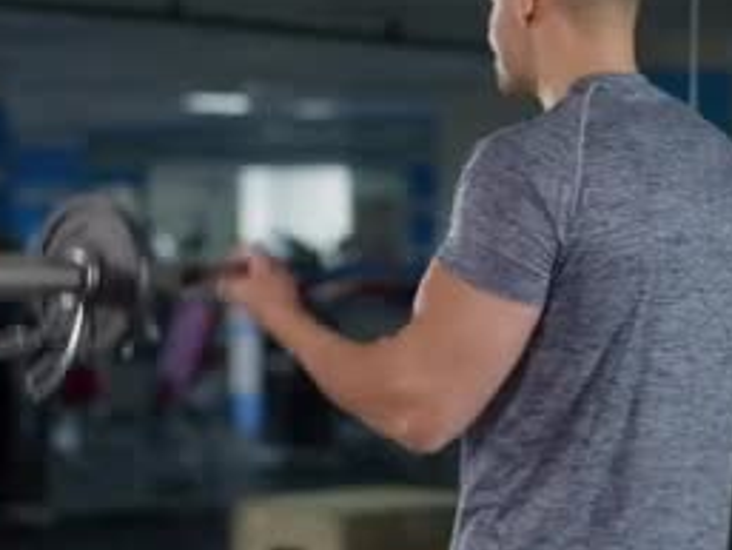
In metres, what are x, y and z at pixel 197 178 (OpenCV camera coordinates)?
(-1.25, -0.72, 15.60)

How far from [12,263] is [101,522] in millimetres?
6434

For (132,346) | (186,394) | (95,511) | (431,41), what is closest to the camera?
(132,346)

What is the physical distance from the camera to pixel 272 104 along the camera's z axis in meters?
9.01

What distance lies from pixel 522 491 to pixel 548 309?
0.18 m

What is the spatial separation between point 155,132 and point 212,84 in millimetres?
5954

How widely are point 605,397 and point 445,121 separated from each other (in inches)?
74.5

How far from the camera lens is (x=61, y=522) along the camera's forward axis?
803 cm

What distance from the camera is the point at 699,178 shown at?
2.06m

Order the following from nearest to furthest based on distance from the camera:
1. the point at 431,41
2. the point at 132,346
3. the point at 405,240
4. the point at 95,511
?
the point at 132,346
the point at 431,41
the point at 405,240
the point at 95,511

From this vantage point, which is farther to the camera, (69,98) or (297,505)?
(69,98)

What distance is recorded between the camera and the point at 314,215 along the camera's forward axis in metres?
7.42

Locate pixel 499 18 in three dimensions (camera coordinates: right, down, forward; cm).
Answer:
(13, -26, 214)

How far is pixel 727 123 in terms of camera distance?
3823 millimetres

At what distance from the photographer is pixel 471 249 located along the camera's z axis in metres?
2.00

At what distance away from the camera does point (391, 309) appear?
3.43 meters

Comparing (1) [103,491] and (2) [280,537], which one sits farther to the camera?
(1) [103,491]

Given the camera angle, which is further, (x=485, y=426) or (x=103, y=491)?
(x=103, y=491)

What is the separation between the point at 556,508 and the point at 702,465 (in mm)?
162

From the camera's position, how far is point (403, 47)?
3.91 m

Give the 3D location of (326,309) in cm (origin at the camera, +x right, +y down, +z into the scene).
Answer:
(-6, 5, 332)

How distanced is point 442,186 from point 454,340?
1894mm

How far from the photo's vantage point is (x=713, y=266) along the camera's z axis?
6.78ft
